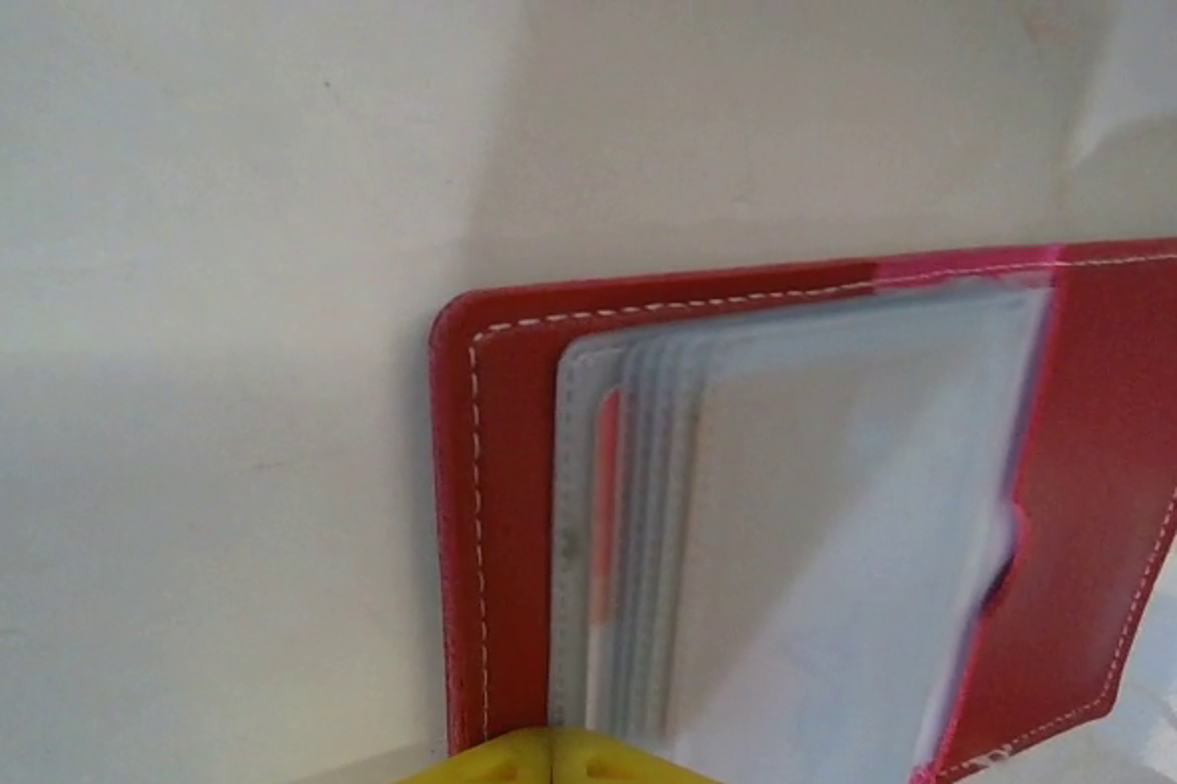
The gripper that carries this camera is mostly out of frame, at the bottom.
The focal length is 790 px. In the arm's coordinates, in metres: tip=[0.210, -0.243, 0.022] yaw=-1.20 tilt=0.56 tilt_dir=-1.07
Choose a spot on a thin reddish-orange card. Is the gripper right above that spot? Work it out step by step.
Thin reddish-orange card: at (603, 501)
Where the gripper would land: (524, 738)
Gap right in the picture: about 0.005 m
Gap up in the picture: about 0.035 m
Picture right, in the arm's axes = (cos(yaw), sin(yaw)) = (cos(-1.20), sin(-1.20)) = (0.362, -0.932)
Picture up, in the arm's axes = (-sin(yaw), cos(yaw)) = (0.932, 0.362)
Move = gap right * picture right + gap up * picture up = 0.005 * (0.362, -0.932) + 0.035 * (0.932, 0.362) = (0.034, 0.008) m
Target = tip + move = (0.210, -0.243) + (0.034, 0.008) = (0.244, -0.235) m
Length of the move = sqrt(0.034^2 + 0.008^2) = 0.035 m
Lined up (within 0.02 m)? 0.035 >= 0.02, so no
